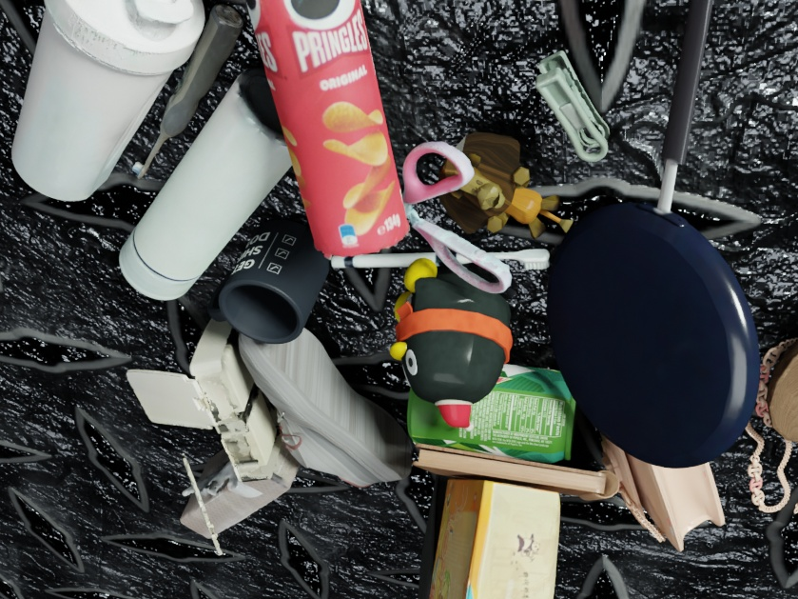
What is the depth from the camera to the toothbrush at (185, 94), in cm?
64.9
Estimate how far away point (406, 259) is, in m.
0.710
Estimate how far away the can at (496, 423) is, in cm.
78.2
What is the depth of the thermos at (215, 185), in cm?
67.8
